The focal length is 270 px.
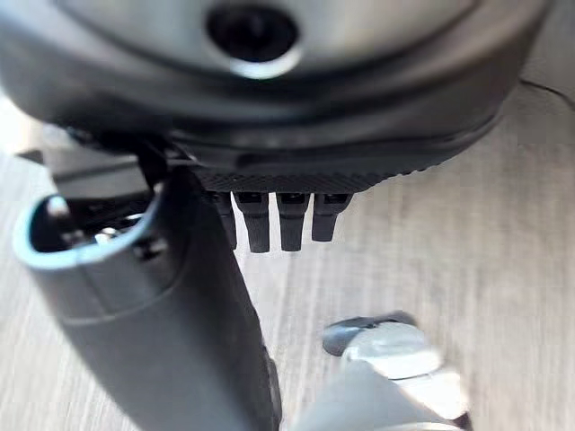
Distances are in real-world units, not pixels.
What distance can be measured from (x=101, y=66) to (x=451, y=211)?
725mm

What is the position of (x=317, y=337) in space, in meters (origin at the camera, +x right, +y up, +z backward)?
(0.073, -0.265, -0.644)

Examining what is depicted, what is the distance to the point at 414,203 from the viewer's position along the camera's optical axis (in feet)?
2.131

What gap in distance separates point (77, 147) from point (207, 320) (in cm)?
4.5

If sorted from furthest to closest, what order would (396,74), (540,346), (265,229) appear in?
(540,346) > (265,229) > (396,74)

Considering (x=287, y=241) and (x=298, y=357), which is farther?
(x=298, y=357)

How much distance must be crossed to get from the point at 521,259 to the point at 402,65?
756 mm

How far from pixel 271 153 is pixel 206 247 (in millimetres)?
27

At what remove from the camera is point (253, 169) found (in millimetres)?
68

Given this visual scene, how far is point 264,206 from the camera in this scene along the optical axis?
0.141m

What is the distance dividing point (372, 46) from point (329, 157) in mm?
24

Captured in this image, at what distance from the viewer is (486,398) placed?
564mm

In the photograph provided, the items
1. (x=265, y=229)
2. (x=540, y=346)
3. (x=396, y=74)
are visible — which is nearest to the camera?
(x=396, y=74)

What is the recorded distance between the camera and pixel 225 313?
0.071m

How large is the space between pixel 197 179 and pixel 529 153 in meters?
0.834

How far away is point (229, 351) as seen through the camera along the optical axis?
73mm

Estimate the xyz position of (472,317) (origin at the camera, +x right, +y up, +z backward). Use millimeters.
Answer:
(407, -202, -597)

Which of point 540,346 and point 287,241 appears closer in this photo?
point 287,241

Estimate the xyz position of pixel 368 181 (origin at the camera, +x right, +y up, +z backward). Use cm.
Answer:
(2.7, 1.4, -8.9)

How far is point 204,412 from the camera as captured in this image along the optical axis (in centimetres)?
7.2

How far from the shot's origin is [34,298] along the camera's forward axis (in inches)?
32.87

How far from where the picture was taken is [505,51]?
4.7 cm

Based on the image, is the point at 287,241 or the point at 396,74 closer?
the point at 396,74
